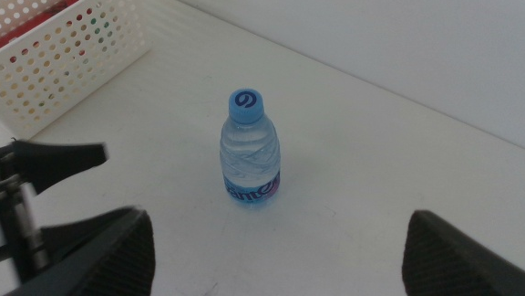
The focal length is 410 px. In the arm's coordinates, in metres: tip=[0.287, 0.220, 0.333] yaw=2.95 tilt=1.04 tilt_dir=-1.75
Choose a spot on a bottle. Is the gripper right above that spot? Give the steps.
Bottle: pixel (250, 142)
Spot straight below the gripper: below the picture
Offset right in the picture ≈ -0.018 m
Offset up in the picture ≈ 0.193 m
Picture right, in the arm's axes = (cos(yaw), sin(yaw)) = (cos(2.95), sin(2.95)) = (-0.982, 0.190)
Picture up, in the arm's axes = (-sin(yaw), cos(yaw)) = (-0.190, -0.982)
Move = offset right * picture right + offset up * picture up = -0.018 * (-0.982, 0.190) + 0.193 * (-0.190, -0.982) = (-0.019, -0.193) m
New position = tip + move = (0.287, 0.220) + (-0.019, -0.193) = (0.268, 0.027) m
Distance to move = sqrt((-0.019)^2 + (-0.193)^2) = 0.194 m
Lined up (within 0.02 m)? 0.194 >= 0.02, so no
